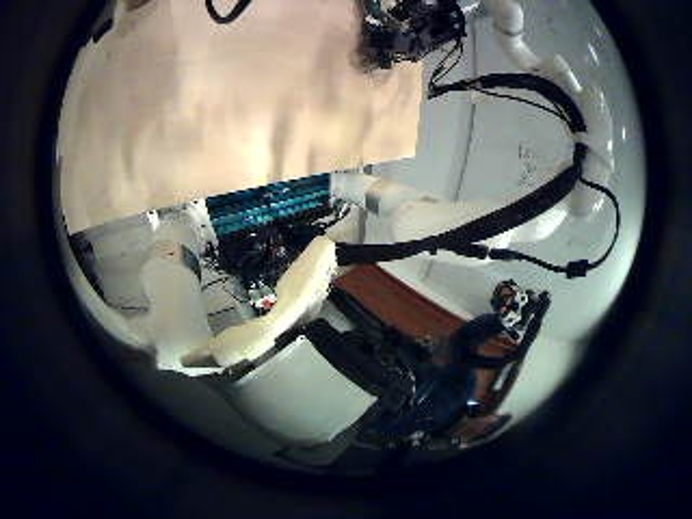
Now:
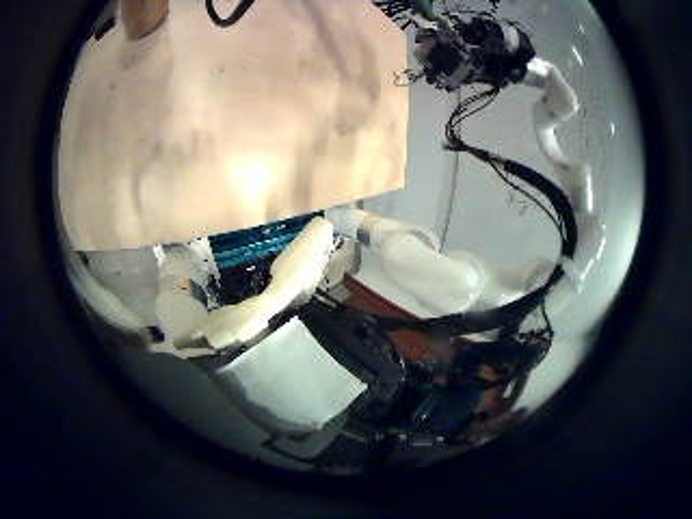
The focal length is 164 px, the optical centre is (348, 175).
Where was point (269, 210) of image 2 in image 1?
[271, 173]
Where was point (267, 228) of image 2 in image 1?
[269, 191]
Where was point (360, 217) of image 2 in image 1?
[368, 183]
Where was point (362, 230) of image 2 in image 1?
[370, 197]
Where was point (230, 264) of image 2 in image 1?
[229, 231]
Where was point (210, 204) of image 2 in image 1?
[207, 164]
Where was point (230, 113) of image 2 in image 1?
[230, 66]
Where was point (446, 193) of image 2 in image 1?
[456, 169]
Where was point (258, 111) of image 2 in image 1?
[261, 63]
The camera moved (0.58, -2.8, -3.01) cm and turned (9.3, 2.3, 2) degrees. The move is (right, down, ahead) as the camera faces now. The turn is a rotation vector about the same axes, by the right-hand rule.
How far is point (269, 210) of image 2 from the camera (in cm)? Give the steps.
Match in image 1: (271, 173)
Lens distortion: small
With the camera's turn undone = (271, 173) rotated by (-9.3, -2.3, -2) degrees = (262, 203)
Shift in x = 262 - 269 = -7 px, too small to triangulate
Depth: about 33.0 cm
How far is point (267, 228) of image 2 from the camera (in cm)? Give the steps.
Match in image 1: (269, 191)
Lens distortion: too large to triangulate
Depth: about 38.7 cm
